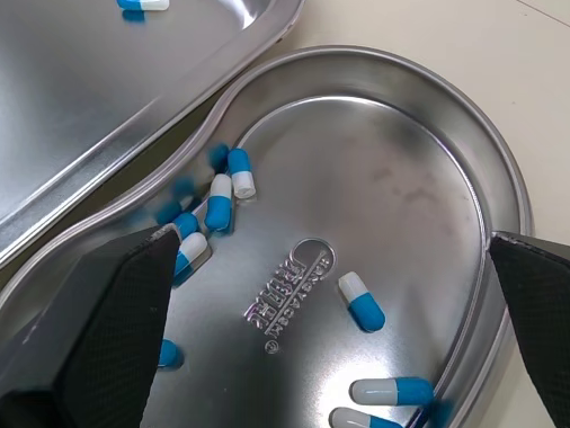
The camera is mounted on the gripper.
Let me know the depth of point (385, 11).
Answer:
20.6 cm.
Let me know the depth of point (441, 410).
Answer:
11.7 cm.
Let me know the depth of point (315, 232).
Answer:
15.3 cm.
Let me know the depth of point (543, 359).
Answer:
7.9 cm.
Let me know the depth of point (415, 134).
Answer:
16.9 cm.
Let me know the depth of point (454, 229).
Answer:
15.3 cm.
